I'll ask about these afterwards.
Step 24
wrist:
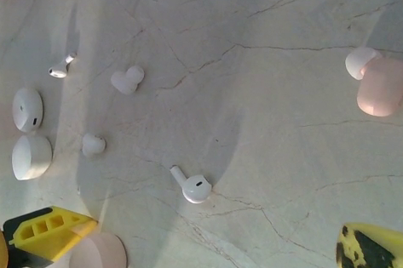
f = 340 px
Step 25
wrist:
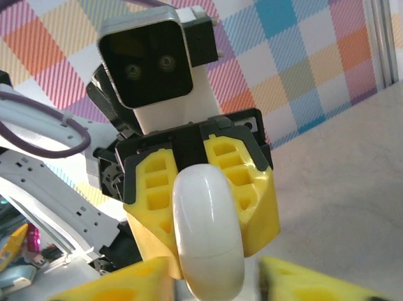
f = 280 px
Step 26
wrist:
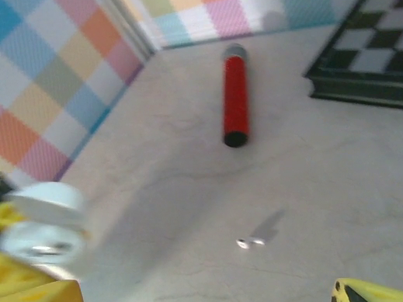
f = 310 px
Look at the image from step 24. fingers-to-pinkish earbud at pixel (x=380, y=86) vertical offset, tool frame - 2.9 centimetres up
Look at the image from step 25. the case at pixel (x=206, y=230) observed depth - 8.6 centimetres
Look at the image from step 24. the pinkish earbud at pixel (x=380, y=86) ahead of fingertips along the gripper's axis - 4.4 centimetres
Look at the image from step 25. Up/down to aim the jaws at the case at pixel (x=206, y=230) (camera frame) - Up
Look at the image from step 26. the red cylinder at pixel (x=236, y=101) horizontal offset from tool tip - 5.2 centimetres right
